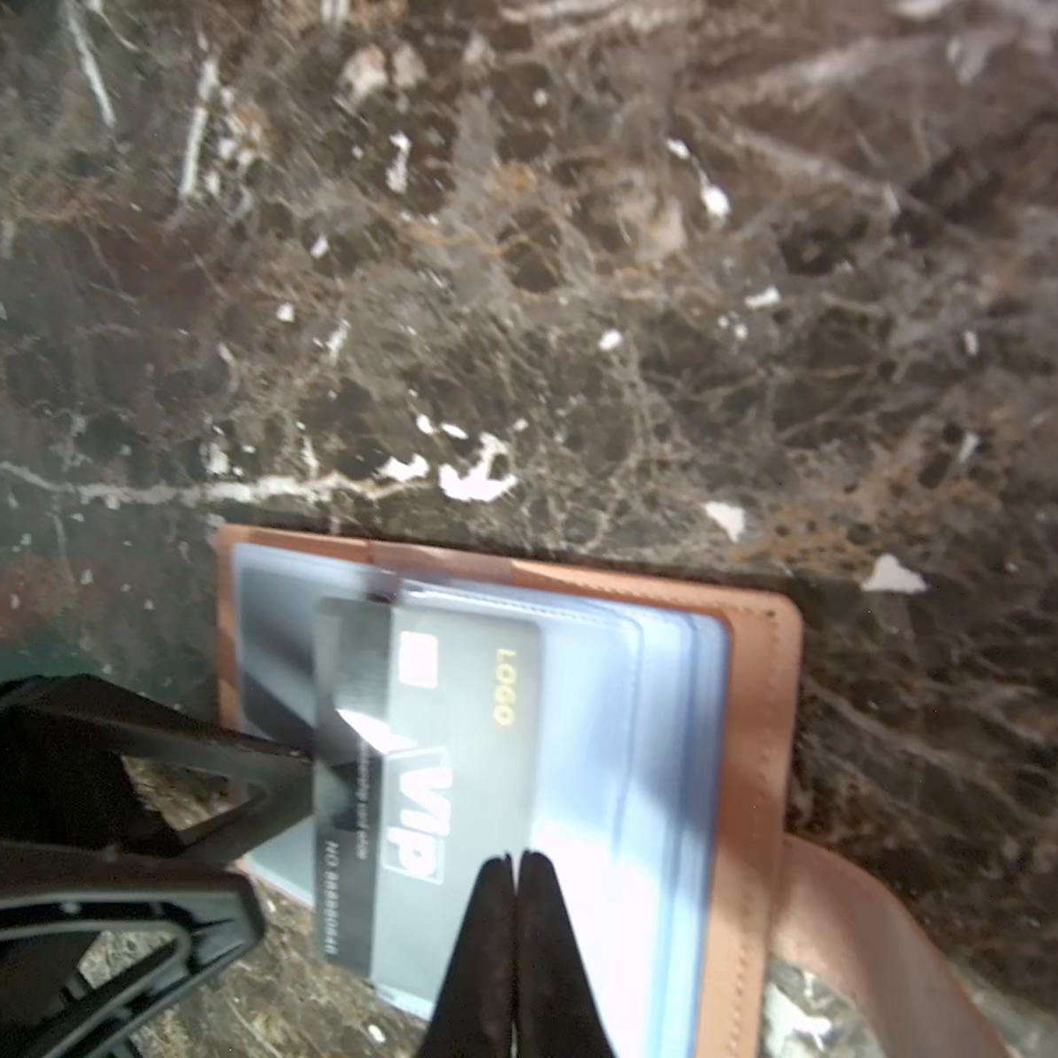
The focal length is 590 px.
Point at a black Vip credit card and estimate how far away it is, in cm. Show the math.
Location: (425, 677)
Endpoints: (407, 991), (430, 609)
Span in pixels = √((430 - 407)² + (991 - 609)²) = 383 px
Physical span ≈ 8.6 cm
Distance = focal length · physical span / span in pixels = 590 · 8.6 / 383 = 13.2 cm
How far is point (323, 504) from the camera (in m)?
0.167
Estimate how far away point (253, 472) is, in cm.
18.2
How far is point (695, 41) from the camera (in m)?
0.110
